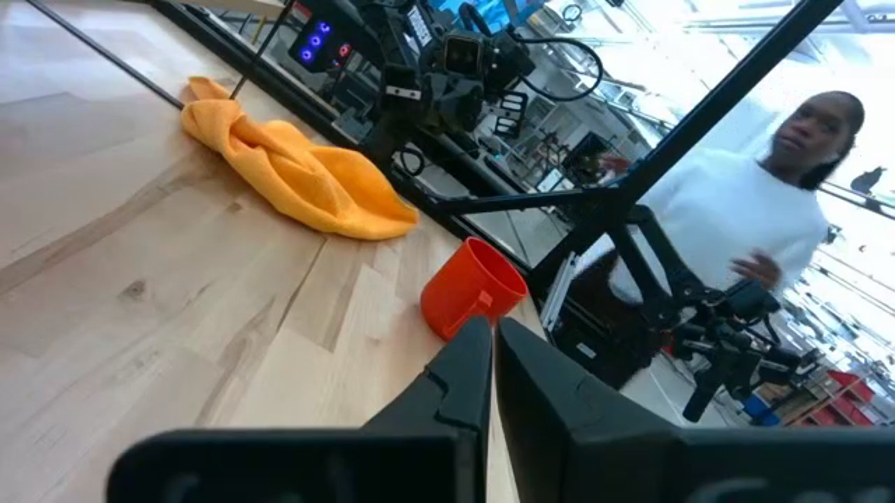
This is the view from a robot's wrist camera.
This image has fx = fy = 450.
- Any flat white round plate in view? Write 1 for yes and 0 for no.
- 0
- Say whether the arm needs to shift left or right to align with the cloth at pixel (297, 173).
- Left!
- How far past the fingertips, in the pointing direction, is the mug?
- 0.323 m or so.
